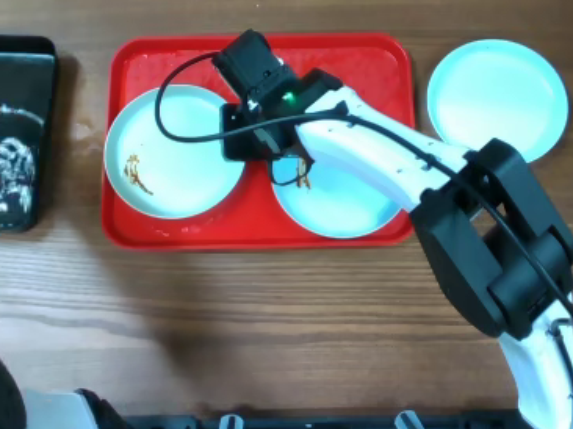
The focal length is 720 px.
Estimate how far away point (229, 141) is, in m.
0.830
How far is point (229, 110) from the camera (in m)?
0.834
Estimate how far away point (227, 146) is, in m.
0.829
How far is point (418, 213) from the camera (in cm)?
50.7
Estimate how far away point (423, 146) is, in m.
0.558
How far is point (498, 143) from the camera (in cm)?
52.3
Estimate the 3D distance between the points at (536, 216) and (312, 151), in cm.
21.8
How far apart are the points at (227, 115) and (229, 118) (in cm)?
0.4
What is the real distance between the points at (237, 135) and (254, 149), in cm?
3.2
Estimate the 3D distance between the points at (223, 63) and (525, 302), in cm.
37.8
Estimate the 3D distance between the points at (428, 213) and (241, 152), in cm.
37.1
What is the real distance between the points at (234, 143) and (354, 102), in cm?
23.7
